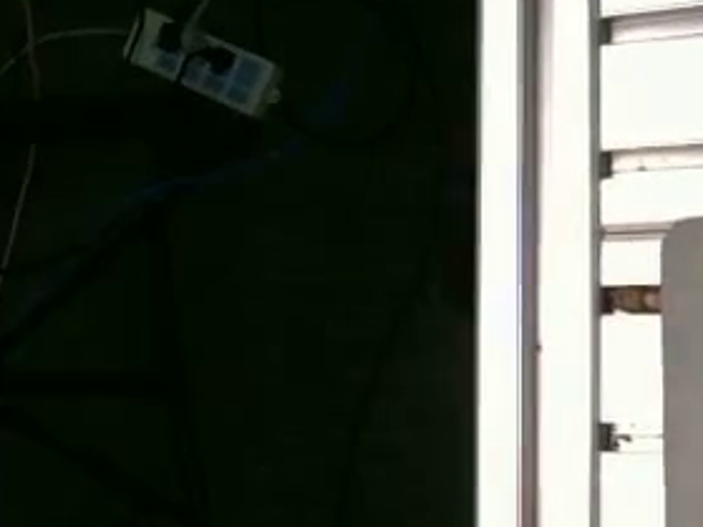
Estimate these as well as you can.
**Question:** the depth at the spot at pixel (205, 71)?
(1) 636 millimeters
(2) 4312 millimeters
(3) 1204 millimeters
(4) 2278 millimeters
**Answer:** (3) 1204 millimeters

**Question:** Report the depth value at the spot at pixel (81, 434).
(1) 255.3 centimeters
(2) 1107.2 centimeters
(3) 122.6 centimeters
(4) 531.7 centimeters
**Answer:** (3) 122.6 centimeters

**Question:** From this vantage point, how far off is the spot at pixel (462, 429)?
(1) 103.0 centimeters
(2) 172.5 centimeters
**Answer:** (1) 103.0 centimeters

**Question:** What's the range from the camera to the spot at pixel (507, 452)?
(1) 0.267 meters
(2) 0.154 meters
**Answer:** (1) 0.267 meters

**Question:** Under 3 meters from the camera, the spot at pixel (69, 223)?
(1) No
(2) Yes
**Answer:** (2) Yes

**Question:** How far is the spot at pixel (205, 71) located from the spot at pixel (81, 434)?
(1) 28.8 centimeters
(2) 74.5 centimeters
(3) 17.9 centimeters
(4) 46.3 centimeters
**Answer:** (4) 46.3 centimeters

